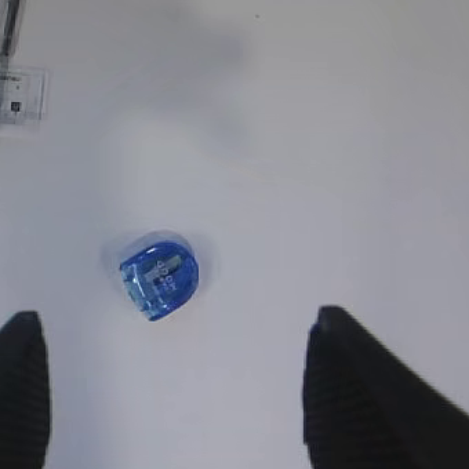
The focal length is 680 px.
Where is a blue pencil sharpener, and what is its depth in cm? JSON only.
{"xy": [159, 275], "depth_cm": 36.3}
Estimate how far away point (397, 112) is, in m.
0.39
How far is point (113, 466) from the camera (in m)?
0.37
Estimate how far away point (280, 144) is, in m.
0.38
